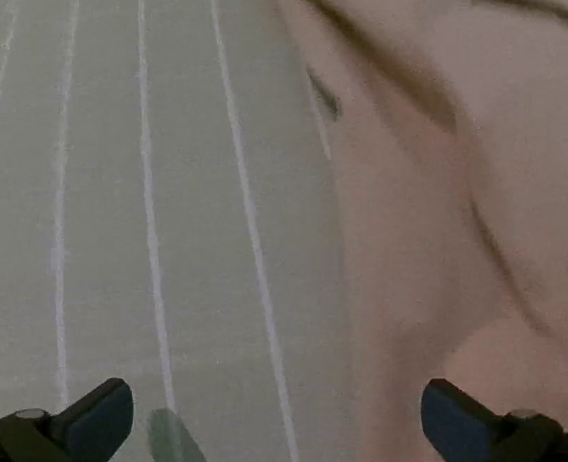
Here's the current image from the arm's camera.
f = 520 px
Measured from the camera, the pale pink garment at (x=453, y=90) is 24.9 cm away.
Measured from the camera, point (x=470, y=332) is 19.4 cm away.
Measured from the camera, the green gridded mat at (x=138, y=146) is 22.2 cm away.
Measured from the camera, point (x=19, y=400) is 16.7 cm away.
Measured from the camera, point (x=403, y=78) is 25.0 cm away.
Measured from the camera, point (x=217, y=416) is 17.3 cm away.
